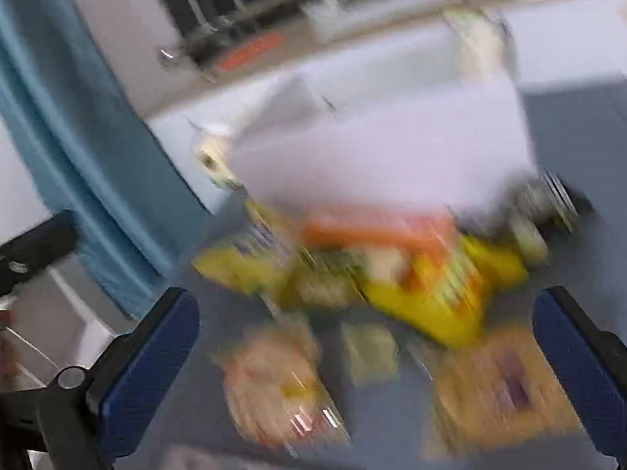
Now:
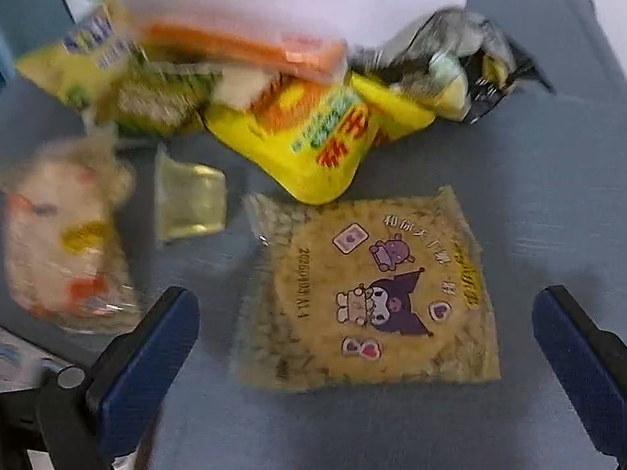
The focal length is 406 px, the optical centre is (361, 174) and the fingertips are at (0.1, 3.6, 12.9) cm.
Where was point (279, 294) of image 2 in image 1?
[444, 406]
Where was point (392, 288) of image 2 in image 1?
[514, 388]
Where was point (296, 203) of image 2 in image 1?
[444, 346]
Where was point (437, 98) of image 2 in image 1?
[525, 256]
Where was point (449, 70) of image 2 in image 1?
[529, 236]
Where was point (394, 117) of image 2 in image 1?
[499, 274]
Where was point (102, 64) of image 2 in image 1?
[275, 265]
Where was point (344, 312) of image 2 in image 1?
[486, 409]
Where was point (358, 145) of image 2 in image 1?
[478, 296]
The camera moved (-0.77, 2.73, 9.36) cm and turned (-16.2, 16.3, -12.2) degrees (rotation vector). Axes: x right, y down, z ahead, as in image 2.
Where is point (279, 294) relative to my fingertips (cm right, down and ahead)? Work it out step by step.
In image 1: (444, 406)
Lens distortion: too large to triangulate
Depth by eye ≈ 14.9 cm
Right of the camera ≈ -3.2 cm
Down from the camera ≈ 4.6 cm
Offset = (right, down, depth) - fingertips = (-3.2, 4.6, 14.9) - (0.1, 3.6, 12.9) = (-3.3, 1.0, 2.0) cm
Is that point where the fingertips would close? no
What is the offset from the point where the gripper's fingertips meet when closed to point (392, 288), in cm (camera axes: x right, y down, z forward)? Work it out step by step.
In image 1: (514, 388)
Lens distortion: too large to triangulate
Depth by eye ≈ 14.6 cm
Right of the camera = (x - centre x) × depth / focal length = (392 - 361) × 14.6 / 406 = 1.1 cm
Down from the camera = (y - centre y) × depth / focal length = (288 - 174) × 14.6 / 406 = 4.1 cm
Offset = (right, down, depth) - fingertips = (1.1, 4.1, 14.6) - (0.1, 3.6, 12.9) = (1.0, 0.5, 1.7) cm
Is that point where the fingertips would close? maybe
